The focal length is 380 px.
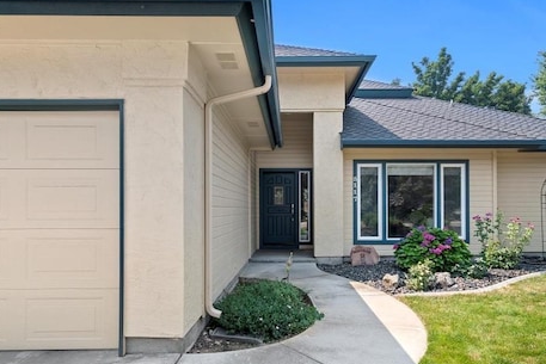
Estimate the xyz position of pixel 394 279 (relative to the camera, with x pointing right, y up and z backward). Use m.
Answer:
(2.08, -1.67, -6.28)

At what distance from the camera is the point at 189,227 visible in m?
3.71

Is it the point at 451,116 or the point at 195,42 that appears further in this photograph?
the point at 451,116

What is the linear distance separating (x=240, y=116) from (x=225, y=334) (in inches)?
135

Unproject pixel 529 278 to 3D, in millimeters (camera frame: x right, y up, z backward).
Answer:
(4519, -1698, -6336)

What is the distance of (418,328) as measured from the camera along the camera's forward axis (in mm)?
4067

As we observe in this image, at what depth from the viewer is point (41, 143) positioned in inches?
145

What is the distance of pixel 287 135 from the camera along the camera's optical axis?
11022 mm

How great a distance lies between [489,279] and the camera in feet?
21.5

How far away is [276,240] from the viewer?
11199 millimetres

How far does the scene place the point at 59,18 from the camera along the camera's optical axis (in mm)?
3075

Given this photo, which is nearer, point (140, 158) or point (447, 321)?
point (140, 158)

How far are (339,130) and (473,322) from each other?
5.72m

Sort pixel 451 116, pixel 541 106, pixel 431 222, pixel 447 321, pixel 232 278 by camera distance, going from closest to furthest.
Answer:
1. pixel 447 321
2. pixel 232 278
3. pixel 431 222
4. pixel 451 116
5. pixel 541 106

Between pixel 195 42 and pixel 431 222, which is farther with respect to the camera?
pixel 431 222

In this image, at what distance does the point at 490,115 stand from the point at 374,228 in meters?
5.56

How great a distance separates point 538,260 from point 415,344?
22.3 ft

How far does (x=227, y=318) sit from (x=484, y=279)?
4914 millimetres

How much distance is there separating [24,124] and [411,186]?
25.3ft

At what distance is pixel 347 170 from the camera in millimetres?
9113

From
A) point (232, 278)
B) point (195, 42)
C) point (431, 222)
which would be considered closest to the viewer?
point (195, 42)

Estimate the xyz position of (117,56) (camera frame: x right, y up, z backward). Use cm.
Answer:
(-138, 111, -359)

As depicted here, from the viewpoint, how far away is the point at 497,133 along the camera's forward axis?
8.93m
